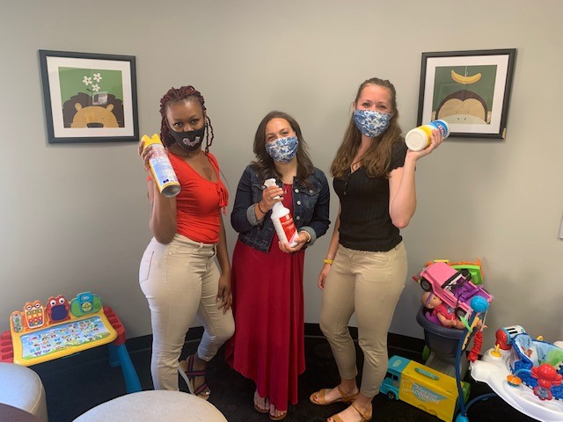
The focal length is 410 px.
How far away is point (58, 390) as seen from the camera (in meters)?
2.05

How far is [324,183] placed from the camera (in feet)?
5.91

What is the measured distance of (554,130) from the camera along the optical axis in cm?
189

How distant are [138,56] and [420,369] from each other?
2.10m

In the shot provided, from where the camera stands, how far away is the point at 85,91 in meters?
1.96

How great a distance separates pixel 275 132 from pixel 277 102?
728mm

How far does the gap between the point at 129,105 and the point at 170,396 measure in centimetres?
141

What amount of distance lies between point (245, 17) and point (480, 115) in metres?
1.32

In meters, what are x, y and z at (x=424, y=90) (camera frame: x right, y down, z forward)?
(0.72, -0.60, 2.06)

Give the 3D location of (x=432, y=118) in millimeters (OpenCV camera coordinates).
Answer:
(767, -472, 2080)

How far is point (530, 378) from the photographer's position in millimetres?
1551

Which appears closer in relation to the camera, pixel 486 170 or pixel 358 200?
pixel 358 200

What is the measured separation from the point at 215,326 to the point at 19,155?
120cm

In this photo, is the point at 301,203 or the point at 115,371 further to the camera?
the point at 115,371

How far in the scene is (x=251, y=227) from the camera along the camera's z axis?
173cm

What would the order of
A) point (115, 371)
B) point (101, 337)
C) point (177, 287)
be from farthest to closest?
point (115, 371) > point (101, 337) > point (177, 287)

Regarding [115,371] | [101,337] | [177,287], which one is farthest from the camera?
[115,371]

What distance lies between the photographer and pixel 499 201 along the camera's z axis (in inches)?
81.0

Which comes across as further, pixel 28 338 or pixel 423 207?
pixel 423 207

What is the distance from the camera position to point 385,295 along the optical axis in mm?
1646

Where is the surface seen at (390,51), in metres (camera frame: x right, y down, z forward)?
(0.56, -0.82, 2.11)

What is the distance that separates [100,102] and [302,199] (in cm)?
112

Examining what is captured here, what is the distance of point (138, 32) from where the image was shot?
6.68 ft
